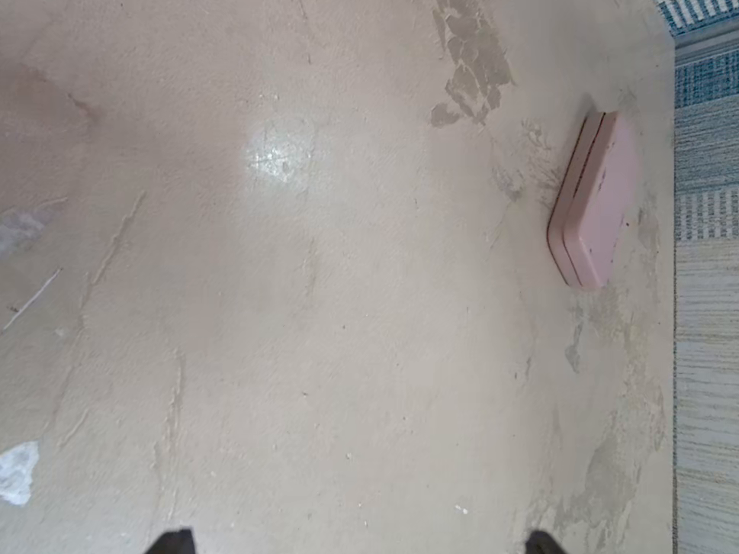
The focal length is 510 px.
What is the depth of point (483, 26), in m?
0.369
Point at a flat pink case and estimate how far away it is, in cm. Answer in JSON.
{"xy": [596, 195], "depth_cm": 42.7}
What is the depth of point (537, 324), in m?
0.407
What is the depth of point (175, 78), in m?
0.202
